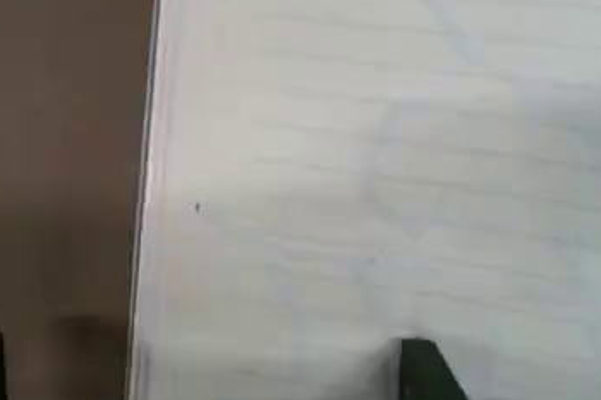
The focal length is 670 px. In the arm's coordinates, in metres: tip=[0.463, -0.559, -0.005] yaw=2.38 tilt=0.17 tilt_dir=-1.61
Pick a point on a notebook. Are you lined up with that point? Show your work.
Notebook: pixel (467, 90)
Spot straight below the gripper: (204, 345)
Gap right in the image: about 0.059 m
Gap up in the image: about 0.059 m
Image right, in the arm's axes = (cos(yaw), sin(yaw)) = (cos(2.38), sin(2.38)) = (-0.724, 0.690)
Image up, in the arm's axes = (-sin(yaw), cos(yaw)) = (-0.690, -0.724)
Move = gap right * image right + gap up * image up = 0.059 * (-0.724, 0.690) + 0.059 * (-0.690, -0.724) = (-0.083, -0.002) m
Goal = tip + move = (0.463, -0.559) + (-0.083, -0.002) = (0.380, -0.561) m
Distance to move = sqrt((-0.083)^2 + (-0.002)^2) = 0.083 m
Lined up (within 0.02 m)? 0.083 >= 0.02, so no
